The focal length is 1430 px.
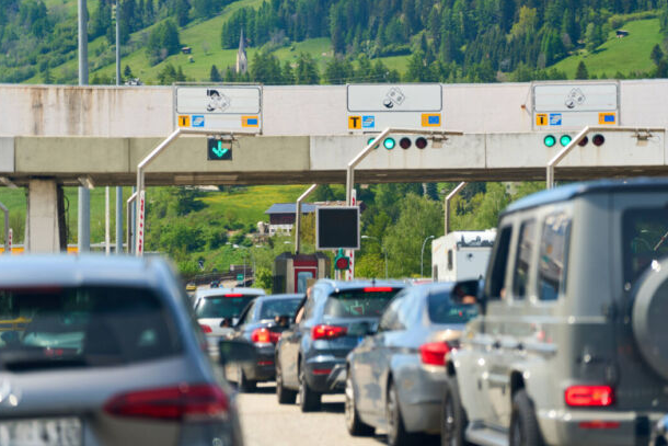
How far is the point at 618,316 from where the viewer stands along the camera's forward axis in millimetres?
7343

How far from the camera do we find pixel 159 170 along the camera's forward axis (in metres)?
39.2

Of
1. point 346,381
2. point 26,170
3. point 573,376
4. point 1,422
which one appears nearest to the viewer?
point 1,422

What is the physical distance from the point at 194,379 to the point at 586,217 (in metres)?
3.10

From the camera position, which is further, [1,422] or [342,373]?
[342,373]

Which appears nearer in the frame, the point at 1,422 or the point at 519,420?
the point at 1,422

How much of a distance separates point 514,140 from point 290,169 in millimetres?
6323

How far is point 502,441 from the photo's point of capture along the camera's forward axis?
846cm

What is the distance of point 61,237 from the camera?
3955 centimetres

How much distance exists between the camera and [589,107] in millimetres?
45565

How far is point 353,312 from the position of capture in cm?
1625

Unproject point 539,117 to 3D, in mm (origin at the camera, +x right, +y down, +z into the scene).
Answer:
(6633, -3396, 46269)

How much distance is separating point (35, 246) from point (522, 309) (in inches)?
1270

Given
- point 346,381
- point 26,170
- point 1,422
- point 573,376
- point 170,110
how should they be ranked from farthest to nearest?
1. point 170,110
2. point 26,170
3. point 346,381
4. point 573,376
5. point 1,422

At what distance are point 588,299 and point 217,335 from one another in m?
16.5

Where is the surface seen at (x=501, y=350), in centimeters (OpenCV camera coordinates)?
(100, 76, 859)

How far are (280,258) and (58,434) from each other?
3377 centimetres

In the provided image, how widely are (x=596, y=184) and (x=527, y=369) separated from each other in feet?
3.55

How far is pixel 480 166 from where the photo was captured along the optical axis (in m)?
40.6

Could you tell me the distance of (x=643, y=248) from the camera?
8912mm

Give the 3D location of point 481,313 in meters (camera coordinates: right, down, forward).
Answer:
(0.97, 0.60, 9.43)

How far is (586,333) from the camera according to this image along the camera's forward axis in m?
7.34

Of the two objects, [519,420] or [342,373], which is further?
[342,373]
